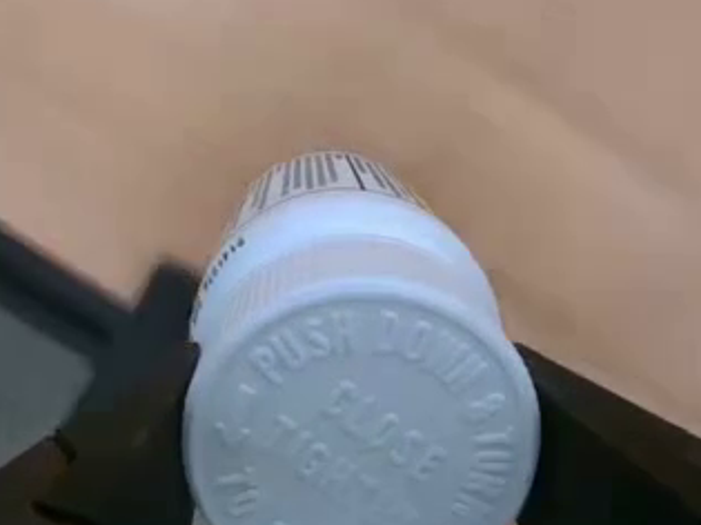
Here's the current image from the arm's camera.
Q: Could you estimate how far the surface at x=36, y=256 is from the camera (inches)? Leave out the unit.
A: 7.3
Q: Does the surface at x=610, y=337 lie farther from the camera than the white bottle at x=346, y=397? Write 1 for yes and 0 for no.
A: 1
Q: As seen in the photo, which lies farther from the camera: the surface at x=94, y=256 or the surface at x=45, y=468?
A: surface at x=94, y=256
